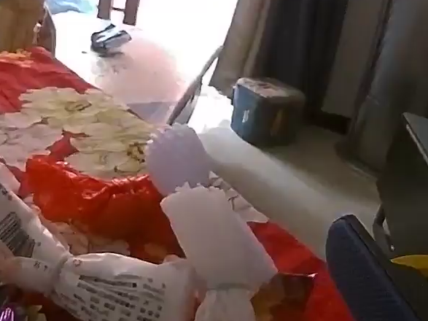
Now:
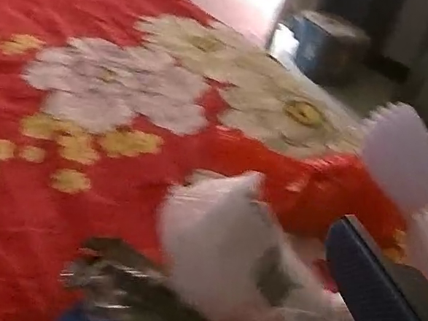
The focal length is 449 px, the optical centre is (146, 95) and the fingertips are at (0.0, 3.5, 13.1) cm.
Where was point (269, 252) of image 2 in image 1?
[10, 215]
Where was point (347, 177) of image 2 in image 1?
[143, 189]
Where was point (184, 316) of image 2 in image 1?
out of view
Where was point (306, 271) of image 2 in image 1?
[48, 236]
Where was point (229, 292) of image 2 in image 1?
out of view
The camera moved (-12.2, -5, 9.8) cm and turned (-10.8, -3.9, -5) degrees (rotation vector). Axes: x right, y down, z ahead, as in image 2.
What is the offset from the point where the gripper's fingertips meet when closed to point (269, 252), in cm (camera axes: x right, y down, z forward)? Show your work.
In image 1: (10, 215)
Lens distortion: too large to triangulate
Estimated depth ≈ 17.9 cm
Right of the camera ≈ 5.3 cm
Down from the camera ≈ 6.7 cm
Offset = (right, down, depth) - fingertips = (5.3, 6.7, 17.9) - (0.0, 3.5, 13.1) = (5.3, 3.2, 4.8) cm
Between the fingers? no
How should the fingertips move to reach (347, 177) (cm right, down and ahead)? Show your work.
In image 1: (143, 189)
Lens distortion: too large to triangulate
Estimated depth ≈ 28.6 cm
Right of the camera ≈ 14.0 cm
Down from the camera ≈ 5.7 cm
Offset = (right, down, depth) - fingertips = (14.0, 5.7, 28.6) - (0.0, 3.5, 13.1) = (14.0, 2.2, 15.5) cm
Between the fingers? no
